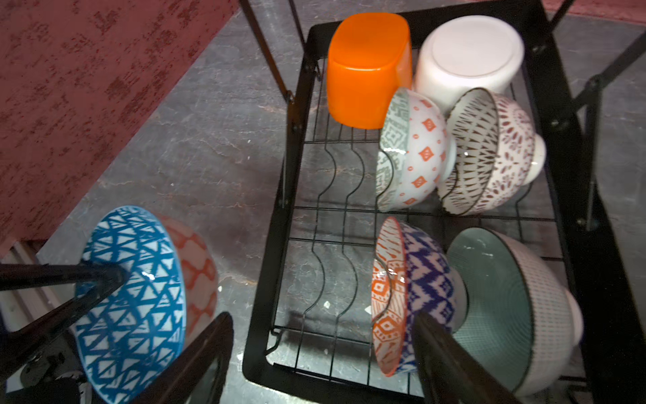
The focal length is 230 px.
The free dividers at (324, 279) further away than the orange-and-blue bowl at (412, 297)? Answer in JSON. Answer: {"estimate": true}
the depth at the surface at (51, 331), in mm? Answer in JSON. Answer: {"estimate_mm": 149}
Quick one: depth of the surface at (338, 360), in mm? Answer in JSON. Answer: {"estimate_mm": 243}
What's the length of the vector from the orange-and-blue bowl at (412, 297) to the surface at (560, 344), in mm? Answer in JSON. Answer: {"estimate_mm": 82}
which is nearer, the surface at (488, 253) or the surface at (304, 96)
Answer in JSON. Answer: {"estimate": "surface at (488, 253)"}
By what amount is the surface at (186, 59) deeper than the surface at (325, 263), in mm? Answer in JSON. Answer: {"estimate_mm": 243}
